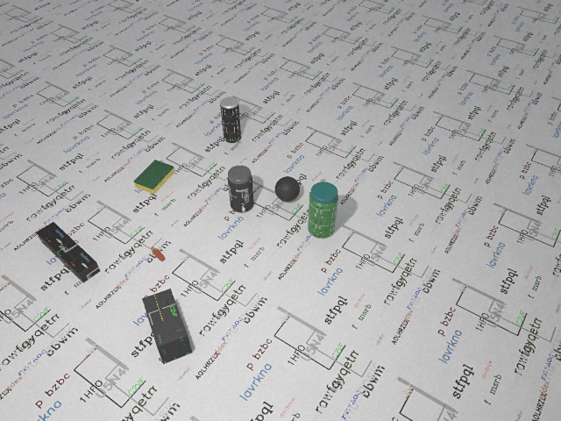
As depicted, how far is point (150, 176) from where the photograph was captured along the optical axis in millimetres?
1390

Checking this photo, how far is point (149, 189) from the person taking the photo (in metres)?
1.371

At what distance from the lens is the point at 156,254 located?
122.5cm

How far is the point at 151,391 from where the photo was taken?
3.298ft

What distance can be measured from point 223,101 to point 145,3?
0.997m

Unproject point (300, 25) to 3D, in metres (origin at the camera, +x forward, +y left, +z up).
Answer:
(2.015, -0.078, 0.730)

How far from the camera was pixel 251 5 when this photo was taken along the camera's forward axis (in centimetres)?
213.4

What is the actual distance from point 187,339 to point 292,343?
221 millimetres

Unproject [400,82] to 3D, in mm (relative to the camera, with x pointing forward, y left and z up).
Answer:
(1744, -410, 440)

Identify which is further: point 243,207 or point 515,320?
point 243,207

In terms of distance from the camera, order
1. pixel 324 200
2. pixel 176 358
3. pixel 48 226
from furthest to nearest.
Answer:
pixel 48 226
pixel 324 200
pixel 176 358

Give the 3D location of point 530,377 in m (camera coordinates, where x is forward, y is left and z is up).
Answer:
(1.023, -0.503, -0.336)

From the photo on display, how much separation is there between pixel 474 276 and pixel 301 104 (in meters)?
0.782

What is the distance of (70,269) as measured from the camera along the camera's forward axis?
119.6cm

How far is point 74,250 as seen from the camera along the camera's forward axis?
119.9 cm

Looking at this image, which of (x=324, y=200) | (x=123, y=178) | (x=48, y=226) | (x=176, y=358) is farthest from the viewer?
(x=123, y=178)

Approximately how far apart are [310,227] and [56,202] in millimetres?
683

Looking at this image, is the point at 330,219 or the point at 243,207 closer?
the point at 330,219

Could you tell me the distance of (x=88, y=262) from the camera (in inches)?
46.23

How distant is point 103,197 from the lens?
137.0 cm

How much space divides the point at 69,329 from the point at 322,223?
2.009ft

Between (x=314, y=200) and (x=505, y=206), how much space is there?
53.9 centimetres
